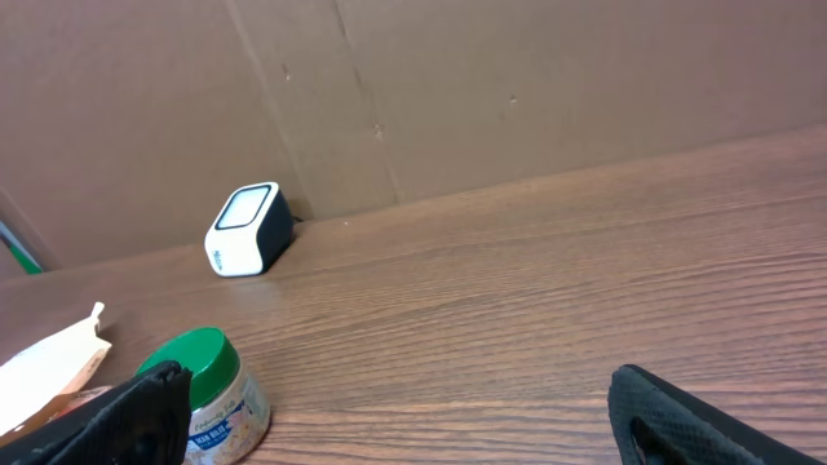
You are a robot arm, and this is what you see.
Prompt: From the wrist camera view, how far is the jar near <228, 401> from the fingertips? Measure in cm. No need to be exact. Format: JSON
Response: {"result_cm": 25}

